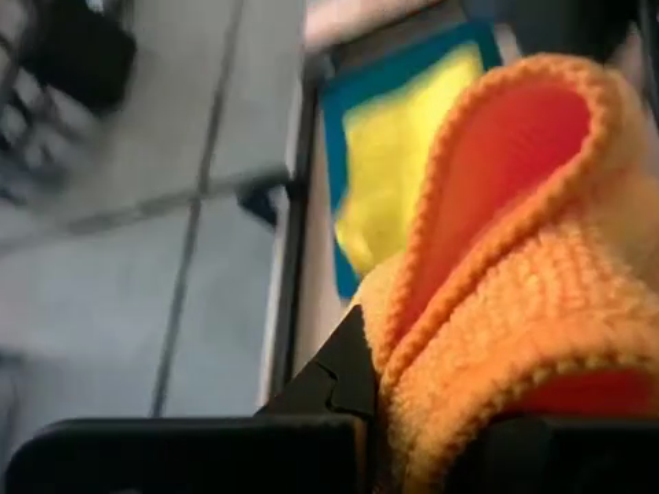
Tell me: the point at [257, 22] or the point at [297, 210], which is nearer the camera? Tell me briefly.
Should be the point at [297, 210].
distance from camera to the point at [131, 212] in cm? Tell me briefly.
Roughly 243cm.
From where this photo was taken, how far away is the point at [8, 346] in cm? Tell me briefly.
Somewhere near 268cm.
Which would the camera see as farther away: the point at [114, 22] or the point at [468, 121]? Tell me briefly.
The point at [114, 22] is farther.
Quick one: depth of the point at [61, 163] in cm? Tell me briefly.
Estimated at 312cm.
